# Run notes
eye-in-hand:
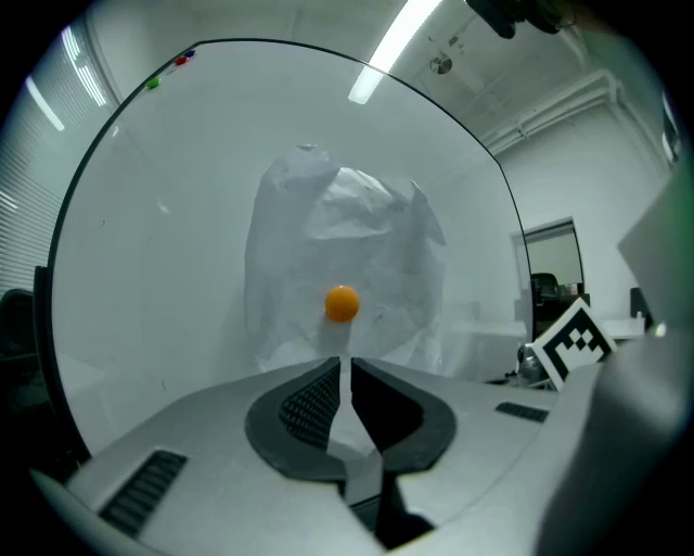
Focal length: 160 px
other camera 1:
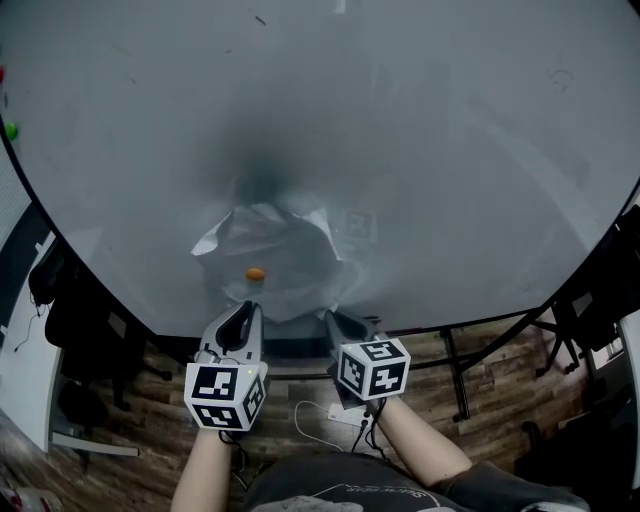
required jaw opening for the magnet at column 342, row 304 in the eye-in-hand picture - 29 mm
